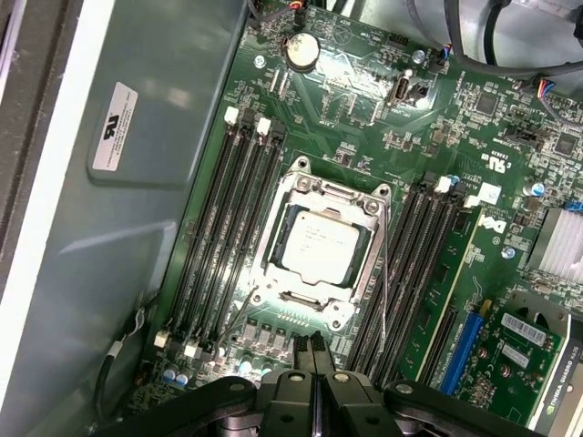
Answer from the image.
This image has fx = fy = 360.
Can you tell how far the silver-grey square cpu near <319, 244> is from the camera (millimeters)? 231 mm
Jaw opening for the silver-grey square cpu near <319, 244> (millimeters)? 43 mm
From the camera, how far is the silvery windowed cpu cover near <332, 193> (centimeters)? 23.0 cm
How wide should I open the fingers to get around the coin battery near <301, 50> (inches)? 0.9 in
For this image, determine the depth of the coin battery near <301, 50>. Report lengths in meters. 0.222 m
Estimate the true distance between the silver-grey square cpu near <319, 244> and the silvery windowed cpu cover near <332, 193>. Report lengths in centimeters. 3.4 cm
